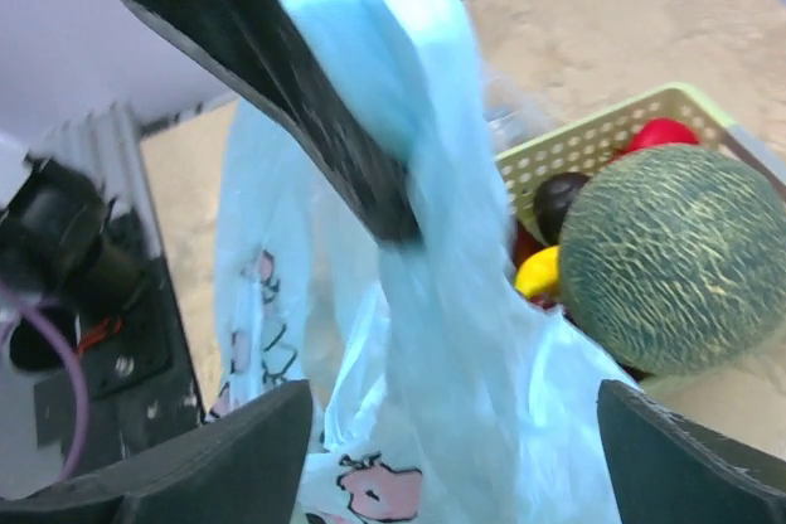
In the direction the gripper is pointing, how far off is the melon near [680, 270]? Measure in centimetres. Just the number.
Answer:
8.8
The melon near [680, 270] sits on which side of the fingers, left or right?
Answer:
right
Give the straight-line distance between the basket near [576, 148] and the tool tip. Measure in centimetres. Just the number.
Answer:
33.9
